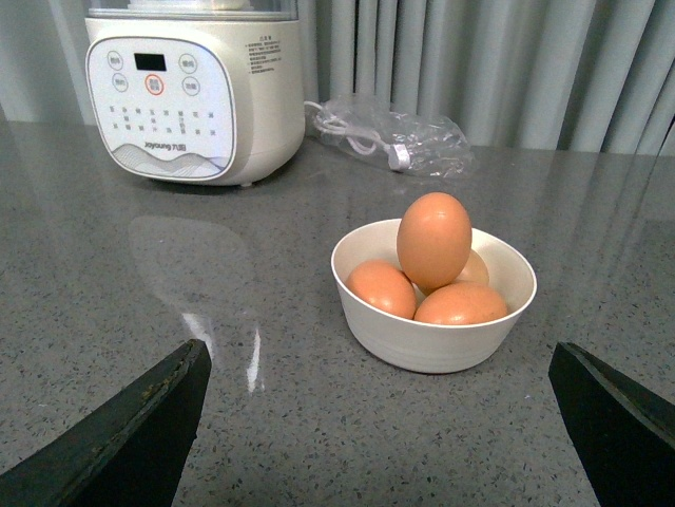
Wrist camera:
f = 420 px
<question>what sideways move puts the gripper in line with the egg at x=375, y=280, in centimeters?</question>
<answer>1.4 centimeters to the right.</answer>
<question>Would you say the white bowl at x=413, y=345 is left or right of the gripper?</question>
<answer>Right.</answer>
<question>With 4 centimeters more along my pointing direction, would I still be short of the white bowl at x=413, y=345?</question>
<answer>Yes.</answer>
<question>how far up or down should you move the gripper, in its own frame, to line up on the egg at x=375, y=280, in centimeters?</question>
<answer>6.5 centimeters down.</answer>
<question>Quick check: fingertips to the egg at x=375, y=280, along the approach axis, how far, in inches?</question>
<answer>Approximately 5.2 inches.</answer>
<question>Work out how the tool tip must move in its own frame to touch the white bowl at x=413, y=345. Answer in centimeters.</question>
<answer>3.1 centimeters to the right, then 7.7 centimeters down, then 9.0 centimeters forward.</answer>
